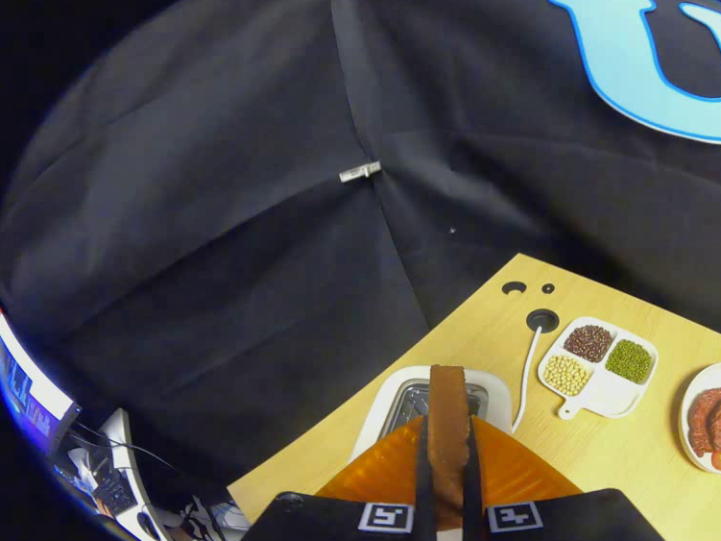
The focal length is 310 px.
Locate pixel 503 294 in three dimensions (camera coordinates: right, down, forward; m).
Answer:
(0.262, 0.049, 0.537)

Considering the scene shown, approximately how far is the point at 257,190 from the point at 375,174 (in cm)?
32.3

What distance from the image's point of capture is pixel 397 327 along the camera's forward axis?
100.5 centimetres

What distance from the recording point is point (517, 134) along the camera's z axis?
18.84 inches

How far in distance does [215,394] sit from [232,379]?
0.080m

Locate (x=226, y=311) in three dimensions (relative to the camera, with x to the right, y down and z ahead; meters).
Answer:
(-0.345, 0.106, 0.738)

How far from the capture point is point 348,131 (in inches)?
30.11

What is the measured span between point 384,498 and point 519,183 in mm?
635

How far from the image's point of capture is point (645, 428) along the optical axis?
221 mm

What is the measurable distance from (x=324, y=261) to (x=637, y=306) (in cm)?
73.3

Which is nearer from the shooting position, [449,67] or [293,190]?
[449,67]

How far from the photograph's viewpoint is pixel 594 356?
33.6cm

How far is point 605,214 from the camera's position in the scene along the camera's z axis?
1.358 ft

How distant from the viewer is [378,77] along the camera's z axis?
674 mm

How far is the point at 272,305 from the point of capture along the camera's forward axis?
2.606ft

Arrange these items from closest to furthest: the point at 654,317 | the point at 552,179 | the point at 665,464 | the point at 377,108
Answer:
the point at 665,464, the point at 654,317, the point at 552,179, the point at 377,108

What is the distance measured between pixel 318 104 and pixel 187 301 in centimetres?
62.2

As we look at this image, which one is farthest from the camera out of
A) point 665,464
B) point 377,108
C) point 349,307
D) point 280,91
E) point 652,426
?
point 349,307

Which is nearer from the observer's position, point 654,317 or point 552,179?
point 654,317

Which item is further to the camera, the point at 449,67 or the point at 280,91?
the point at 280,91

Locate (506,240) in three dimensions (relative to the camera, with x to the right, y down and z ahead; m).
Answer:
(0.340, -0.087, 0.685)

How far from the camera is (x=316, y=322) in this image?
0.866m

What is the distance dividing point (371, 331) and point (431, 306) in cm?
21.7
